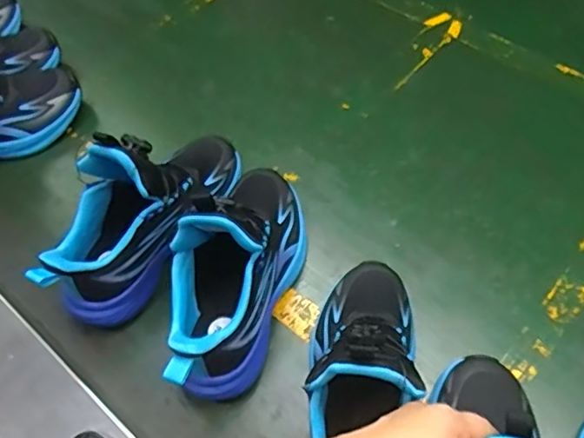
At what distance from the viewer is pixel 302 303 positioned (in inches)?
21.80

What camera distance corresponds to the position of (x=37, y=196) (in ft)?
2.200

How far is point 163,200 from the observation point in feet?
1.697

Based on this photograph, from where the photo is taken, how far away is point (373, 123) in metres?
0.666

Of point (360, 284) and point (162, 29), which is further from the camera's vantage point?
point (162, 29)

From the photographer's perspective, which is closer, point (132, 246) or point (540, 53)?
point (132, 246)

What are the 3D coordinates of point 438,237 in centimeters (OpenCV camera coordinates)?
(14.8, 1.9, 57.9)

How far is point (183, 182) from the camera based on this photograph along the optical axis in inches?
21.60

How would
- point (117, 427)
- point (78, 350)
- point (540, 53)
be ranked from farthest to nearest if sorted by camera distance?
point (540, 53), point (78, 350), point (117, 427)

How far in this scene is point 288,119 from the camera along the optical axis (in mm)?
688

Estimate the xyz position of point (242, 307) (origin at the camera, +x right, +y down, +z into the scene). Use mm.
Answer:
(-39, 71, 460)

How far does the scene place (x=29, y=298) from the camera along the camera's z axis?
0.567m

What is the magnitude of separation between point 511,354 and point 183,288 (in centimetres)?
29.4

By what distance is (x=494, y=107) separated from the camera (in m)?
0.665

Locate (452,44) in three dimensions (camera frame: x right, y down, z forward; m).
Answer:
(0.205, -0.223, 0.734)

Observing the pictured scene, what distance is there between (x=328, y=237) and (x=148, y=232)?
18.3 centimetres

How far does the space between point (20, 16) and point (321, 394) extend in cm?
68.2

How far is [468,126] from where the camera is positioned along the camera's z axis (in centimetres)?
65.0

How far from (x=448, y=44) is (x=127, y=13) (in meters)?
0.437

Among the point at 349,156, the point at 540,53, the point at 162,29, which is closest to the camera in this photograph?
the point at 349,156

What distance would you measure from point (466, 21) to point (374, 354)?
54.8 cm

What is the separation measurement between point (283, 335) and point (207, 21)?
1.569ft

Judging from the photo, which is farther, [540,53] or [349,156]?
[540,53]
